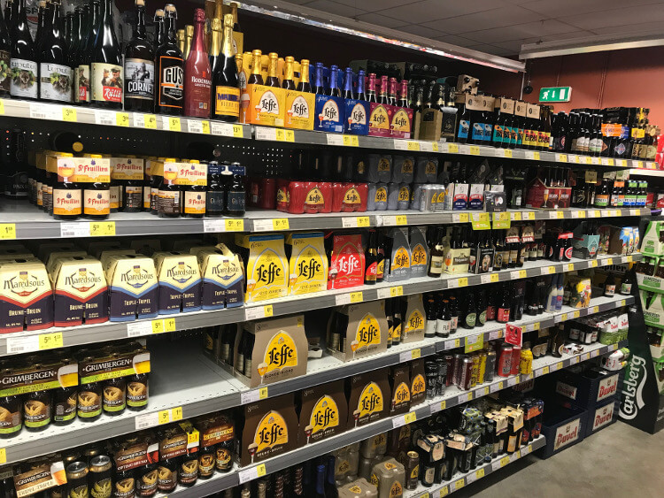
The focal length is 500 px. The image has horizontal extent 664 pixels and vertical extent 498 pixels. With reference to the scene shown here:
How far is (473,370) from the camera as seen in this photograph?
332 cm

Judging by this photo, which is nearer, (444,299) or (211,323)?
(211,323)

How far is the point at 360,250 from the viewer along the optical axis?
8.86 feet

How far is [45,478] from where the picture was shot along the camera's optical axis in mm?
1831

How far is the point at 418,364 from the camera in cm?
304

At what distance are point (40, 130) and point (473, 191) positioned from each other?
2.41 metres

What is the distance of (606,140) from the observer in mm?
4078

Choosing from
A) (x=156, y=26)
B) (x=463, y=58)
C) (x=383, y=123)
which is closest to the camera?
(x=156, y=26)

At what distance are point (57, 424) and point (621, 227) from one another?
449cm

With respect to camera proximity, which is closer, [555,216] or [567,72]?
[555,216]

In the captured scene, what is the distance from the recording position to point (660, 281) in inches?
175

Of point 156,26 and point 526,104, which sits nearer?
point 156,26

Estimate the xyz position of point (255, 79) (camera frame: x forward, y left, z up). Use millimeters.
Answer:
(2152, 332, 737)

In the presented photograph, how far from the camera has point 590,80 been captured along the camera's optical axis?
244 inches

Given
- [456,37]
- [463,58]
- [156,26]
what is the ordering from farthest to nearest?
1. [456,37]
2. [463,58]
3. [156,26]

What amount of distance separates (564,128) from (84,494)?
3812mm

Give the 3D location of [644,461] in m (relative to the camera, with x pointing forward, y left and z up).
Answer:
(3.97, -2.50, -1.70)

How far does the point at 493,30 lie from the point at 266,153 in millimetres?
3989

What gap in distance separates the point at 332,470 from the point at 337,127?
179 centimetres

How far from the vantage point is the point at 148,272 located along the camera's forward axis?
76.3 inches

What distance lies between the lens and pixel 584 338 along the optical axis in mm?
4281

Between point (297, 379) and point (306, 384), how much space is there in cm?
6

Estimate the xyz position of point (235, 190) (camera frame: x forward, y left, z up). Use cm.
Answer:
(211, 41, 25)
